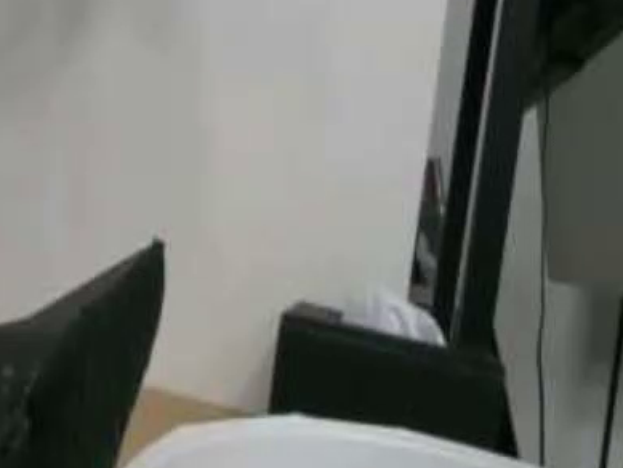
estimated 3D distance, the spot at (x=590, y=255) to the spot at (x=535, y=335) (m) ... 1.04
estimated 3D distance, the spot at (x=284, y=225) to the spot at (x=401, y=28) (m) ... 0.19
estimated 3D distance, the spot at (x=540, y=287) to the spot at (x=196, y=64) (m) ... 2.30
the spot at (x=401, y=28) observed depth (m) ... 0.79
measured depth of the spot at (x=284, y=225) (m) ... 0.80
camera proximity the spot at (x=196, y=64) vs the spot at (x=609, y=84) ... spot at (x=196, y=64)
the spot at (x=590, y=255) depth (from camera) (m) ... 1.93
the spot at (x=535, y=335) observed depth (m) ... 2.92
